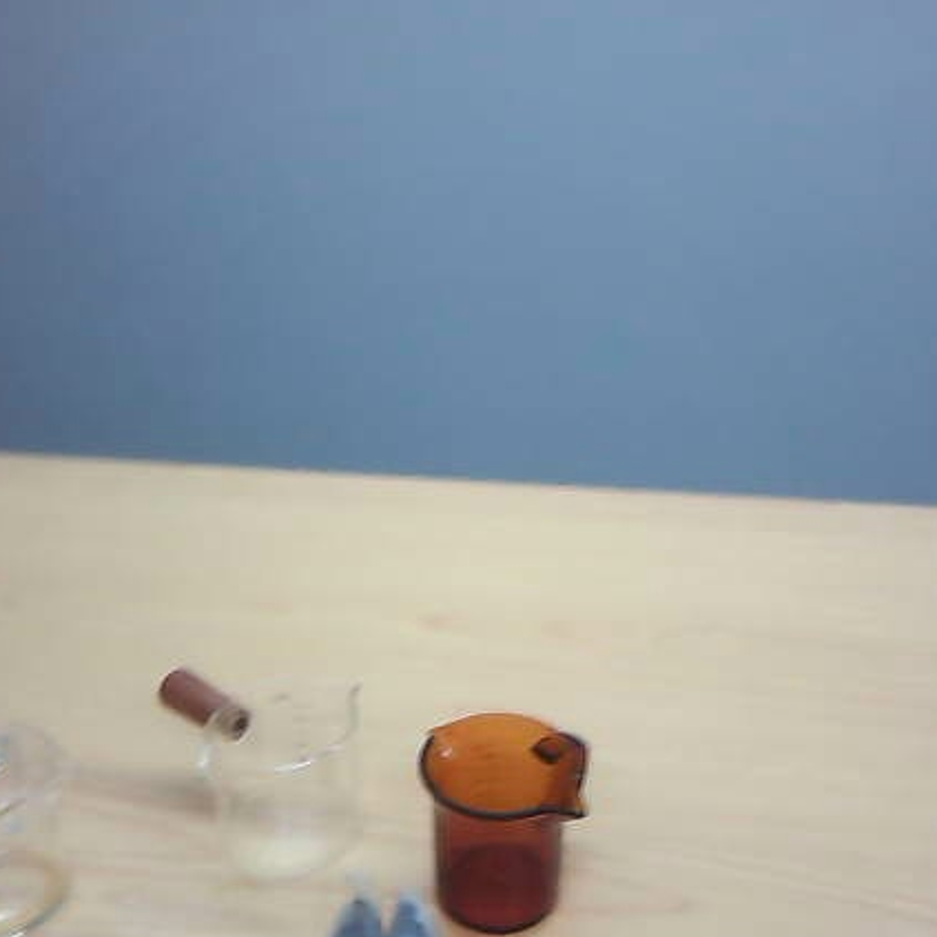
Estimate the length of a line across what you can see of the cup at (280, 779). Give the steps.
True size ≈ 6.4 cm
Endpoints: (209, 780), (357, 778)
Apparent size = √((357 − 209)² + (780 − 778)²) = 148 px
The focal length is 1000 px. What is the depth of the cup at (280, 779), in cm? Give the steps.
Distance = focal length × true size / apparent size = 1000 × 6.4 / 148 = 43.2 cm
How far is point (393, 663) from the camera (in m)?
0.54
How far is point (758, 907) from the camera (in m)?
0.39
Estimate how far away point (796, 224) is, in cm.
157.1
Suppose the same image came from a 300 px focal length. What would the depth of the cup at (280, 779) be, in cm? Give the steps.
Distance = focal length × true size / apparent size = 300 × 6.4 / 148 = 13.0 cm
